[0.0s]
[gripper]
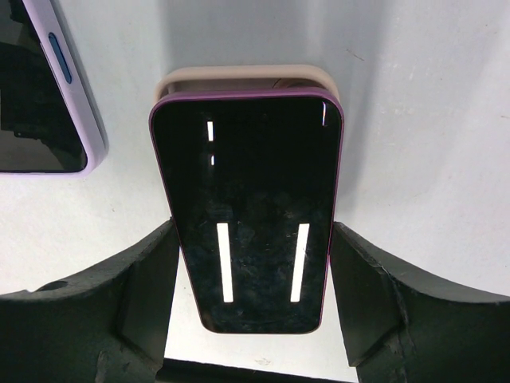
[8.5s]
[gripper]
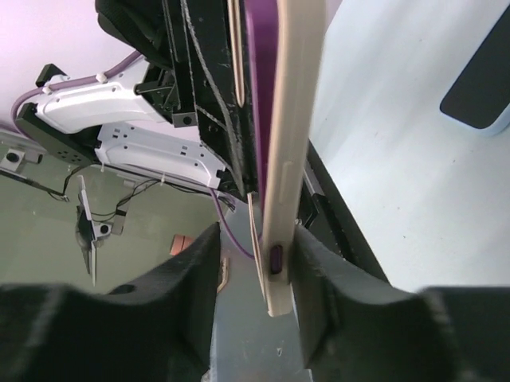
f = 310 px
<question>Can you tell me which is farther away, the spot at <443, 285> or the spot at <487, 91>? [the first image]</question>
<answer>the spot at <487, 91></answer>
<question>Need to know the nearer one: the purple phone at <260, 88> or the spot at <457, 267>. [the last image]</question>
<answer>the purple phone at <260, 88></answer>
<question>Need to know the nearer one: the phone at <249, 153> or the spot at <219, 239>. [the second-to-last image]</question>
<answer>the phone at <249, 153></answer>
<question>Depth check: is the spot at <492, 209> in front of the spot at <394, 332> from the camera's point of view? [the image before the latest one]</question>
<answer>no</answer>
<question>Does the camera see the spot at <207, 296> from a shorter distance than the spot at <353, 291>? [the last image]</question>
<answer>no</answer>
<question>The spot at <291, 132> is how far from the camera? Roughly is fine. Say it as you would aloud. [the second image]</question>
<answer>nine centimetres</answer>
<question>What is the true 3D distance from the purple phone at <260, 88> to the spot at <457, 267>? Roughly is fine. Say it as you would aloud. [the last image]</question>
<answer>twenty-six centimetres</answer>
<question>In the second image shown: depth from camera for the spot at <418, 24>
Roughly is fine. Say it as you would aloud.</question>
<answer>thirty-nine centimetres</answer>
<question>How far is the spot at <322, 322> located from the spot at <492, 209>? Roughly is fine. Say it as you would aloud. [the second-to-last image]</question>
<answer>twelve centimetres</answer>
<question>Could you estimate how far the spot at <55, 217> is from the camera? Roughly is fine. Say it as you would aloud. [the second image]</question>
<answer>one hundred ten centimetres</answer>
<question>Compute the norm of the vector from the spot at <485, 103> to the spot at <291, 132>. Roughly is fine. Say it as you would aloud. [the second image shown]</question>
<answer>twenty-seven centimetres</answer>
